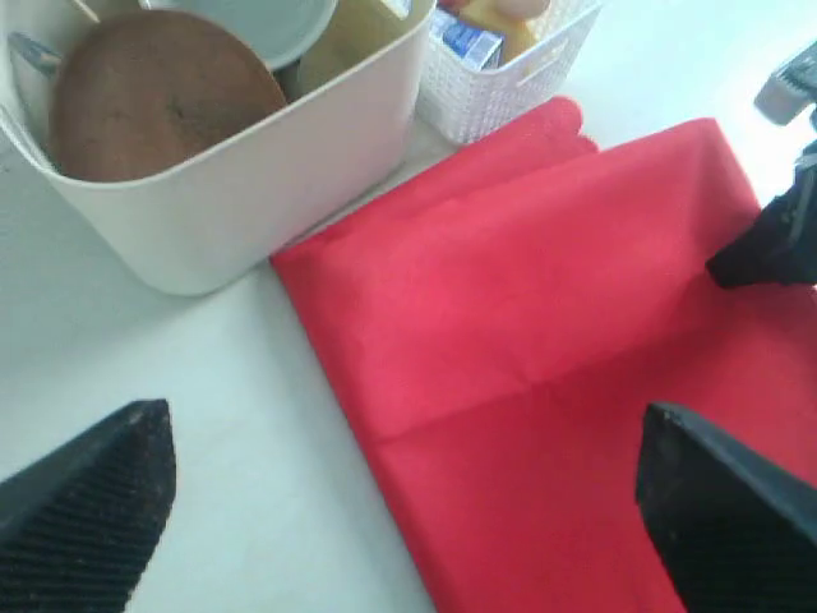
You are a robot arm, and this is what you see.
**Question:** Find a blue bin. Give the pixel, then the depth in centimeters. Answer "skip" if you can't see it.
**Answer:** skip

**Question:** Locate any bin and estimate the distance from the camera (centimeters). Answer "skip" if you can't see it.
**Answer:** (257, 192), 35.5 centimeters

